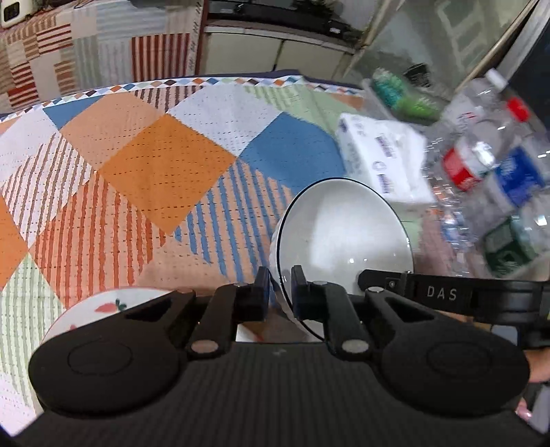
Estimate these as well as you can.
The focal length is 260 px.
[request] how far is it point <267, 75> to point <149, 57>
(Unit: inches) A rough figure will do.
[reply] It comes to 31 in.
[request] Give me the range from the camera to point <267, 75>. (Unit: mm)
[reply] 403 mm or so.
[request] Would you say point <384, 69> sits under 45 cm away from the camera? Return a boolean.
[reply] true
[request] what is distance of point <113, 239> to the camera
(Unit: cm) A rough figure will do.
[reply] 20 cm or so.
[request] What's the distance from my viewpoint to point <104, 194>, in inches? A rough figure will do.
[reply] Around 9 in.
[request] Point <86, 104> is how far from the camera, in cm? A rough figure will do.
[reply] About 28 cm from the camera.
